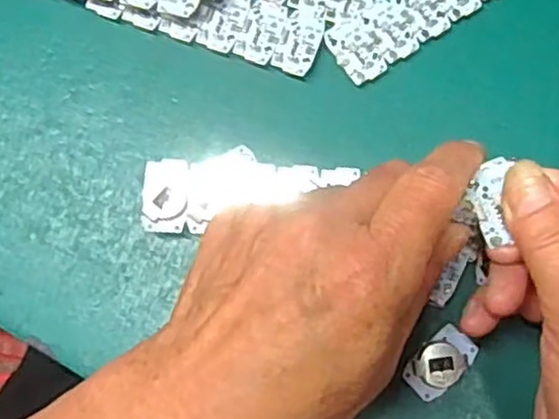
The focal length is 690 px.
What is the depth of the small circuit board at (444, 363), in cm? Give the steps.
Edge pixels: (412, 391), (467, 336)
Physical size ≈ 3.1 cm
Size in pixels = √((467 − 412)² + (391 − 336)²) = 78 px
Distance = focal length × physical size ÷ size in pixels = 690 × 3.1 ÷ 78 = 27.4 cm
